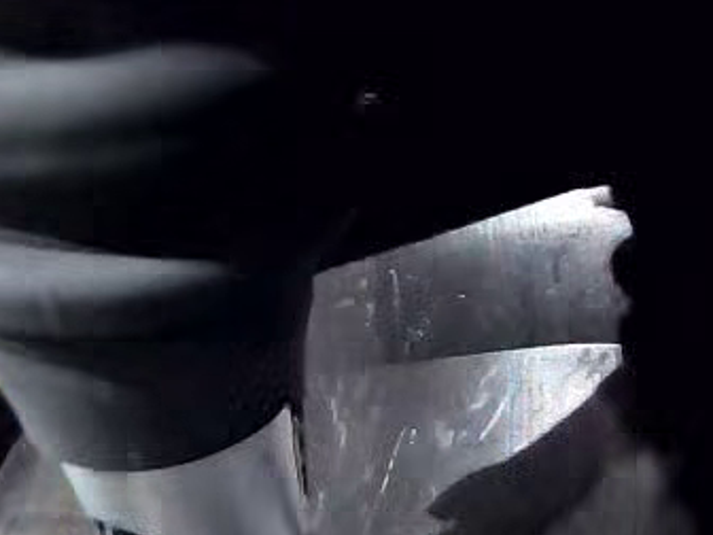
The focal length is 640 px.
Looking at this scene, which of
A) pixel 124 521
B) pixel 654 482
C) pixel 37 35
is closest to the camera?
pixel 37 35

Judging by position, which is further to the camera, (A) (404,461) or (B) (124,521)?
(A) (404,461)

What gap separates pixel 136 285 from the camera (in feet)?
0.176

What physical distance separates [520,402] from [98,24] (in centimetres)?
10.3

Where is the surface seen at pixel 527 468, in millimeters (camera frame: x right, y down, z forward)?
(32, 37, 114)

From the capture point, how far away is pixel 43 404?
0.216ft

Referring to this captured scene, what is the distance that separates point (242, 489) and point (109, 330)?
3.3 centimetres

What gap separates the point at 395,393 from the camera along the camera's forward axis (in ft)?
0.452

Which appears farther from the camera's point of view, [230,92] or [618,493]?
[618,493]

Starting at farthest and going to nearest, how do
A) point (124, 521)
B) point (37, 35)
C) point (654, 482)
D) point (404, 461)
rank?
point (404, 461), point (654, 482), point (124, 521), point (37, 35)

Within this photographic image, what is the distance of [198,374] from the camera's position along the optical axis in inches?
2.51

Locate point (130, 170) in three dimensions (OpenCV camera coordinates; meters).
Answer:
(-0.016, -0.007, 0.048)

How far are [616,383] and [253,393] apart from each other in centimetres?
7.8

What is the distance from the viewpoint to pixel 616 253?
0.132 m

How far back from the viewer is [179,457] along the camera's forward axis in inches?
2.85

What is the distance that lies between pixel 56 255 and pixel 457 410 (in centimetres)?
9.2

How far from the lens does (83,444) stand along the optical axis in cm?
6.9

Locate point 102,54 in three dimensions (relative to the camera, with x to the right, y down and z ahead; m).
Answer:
(-0.016, -0.013, 0.045)

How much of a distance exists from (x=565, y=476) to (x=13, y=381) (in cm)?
8.7

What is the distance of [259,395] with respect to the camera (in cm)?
6.9

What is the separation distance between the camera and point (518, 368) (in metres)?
0.131

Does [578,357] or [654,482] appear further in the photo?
[578,357]
